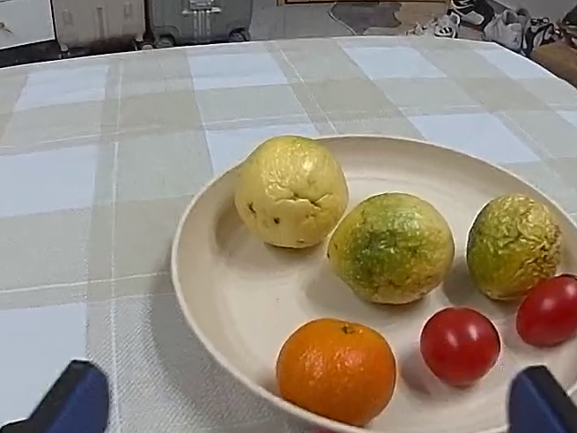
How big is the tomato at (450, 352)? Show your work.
Actual size ~ 2.9 cm
Edge pixels: (432, 371), (486, 317)
Size in the image = sqrt((486 - 432)**2 + (371 - 317)**2) = 76 px
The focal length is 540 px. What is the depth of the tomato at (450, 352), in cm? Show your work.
Distance from the camera = focal length * actual size / size in the image = 540 * 2.9 / 76 = 20.6 cm
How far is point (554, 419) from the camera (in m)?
0.082
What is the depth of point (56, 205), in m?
0.287
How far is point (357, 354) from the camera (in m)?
0.172
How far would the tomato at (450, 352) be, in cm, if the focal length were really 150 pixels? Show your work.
Distance from the camera = focal length * actual size / size in the image = 150 * 2.9 / 76 = 5.7 cm
